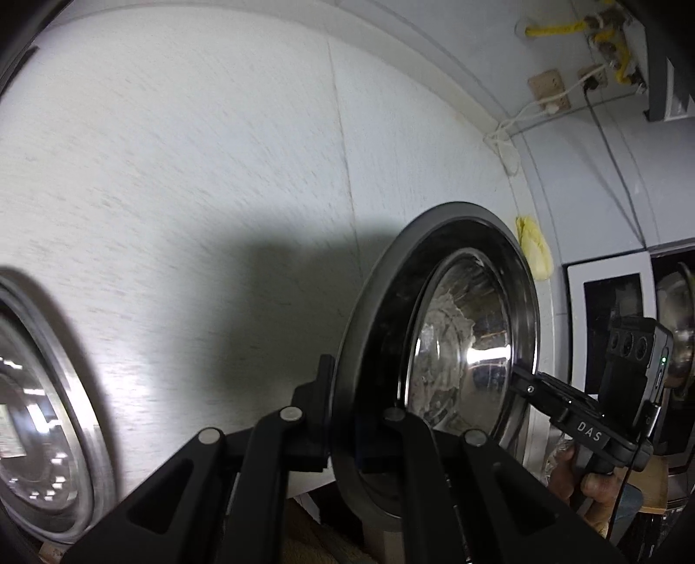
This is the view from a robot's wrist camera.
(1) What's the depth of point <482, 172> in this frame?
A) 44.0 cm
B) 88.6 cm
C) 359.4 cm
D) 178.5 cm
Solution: A
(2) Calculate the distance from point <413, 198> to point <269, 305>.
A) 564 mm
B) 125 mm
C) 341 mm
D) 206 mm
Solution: D
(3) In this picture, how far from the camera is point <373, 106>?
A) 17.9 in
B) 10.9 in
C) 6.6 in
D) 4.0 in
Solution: B
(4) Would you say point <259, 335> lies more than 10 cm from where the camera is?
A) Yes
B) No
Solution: A
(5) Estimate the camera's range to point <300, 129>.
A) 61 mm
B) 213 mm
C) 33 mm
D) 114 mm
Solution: B
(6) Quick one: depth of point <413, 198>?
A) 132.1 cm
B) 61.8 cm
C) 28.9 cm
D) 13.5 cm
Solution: C
